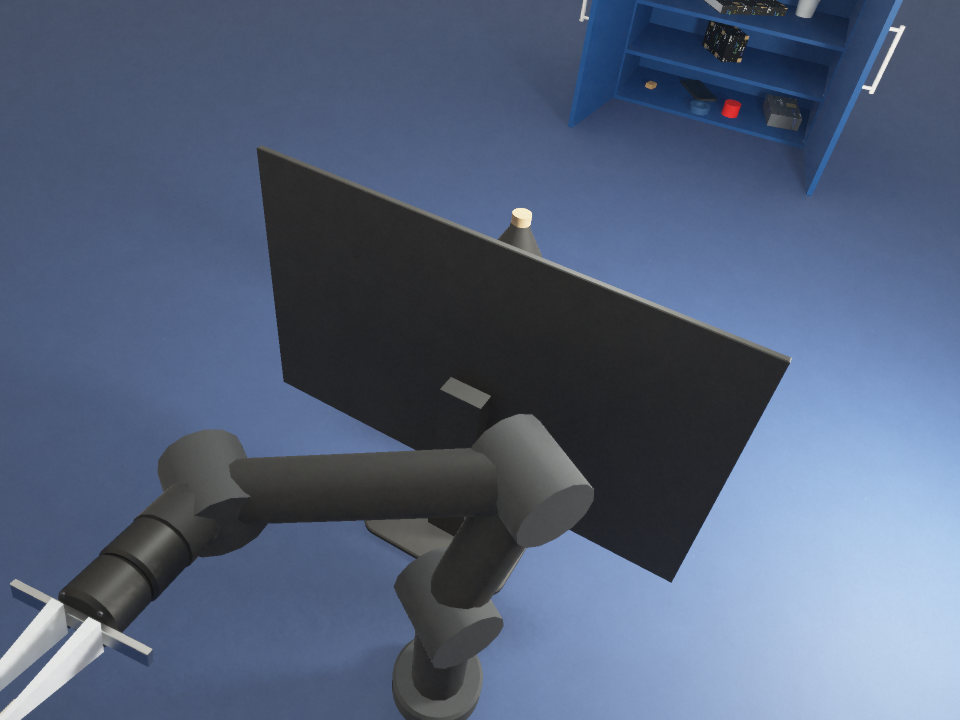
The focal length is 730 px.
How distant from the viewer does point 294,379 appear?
1.05 metres

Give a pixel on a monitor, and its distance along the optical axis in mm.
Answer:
(504, 352), 803 mm

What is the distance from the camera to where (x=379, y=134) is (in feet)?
6.21

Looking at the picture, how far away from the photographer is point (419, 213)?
2.460 feet

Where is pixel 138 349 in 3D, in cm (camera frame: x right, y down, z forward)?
(-58.1, -1.8, 124.1)

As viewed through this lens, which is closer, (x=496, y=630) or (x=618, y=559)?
(x=496, y=630)

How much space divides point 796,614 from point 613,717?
312 mm

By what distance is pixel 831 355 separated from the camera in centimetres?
142.0

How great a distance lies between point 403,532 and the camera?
1.02m

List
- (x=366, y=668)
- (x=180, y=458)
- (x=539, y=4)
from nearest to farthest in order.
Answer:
(x=180, y=458), (x=366, y=668), (x=539, y=4)

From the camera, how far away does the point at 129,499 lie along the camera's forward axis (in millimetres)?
1025

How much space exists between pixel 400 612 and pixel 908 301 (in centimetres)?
129.5

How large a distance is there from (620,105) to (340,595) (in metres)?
1.74

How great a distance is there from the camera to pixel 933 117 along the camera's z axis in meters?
2.37

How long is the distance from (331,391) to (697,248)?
989 millimetres

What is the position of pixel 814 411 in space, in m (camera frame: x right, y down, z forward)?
(0.596, 0.092, 1.299)

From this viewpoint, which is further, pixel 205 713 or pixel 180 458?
pixel 205 713

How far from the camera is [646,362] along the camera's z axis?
71.4cm
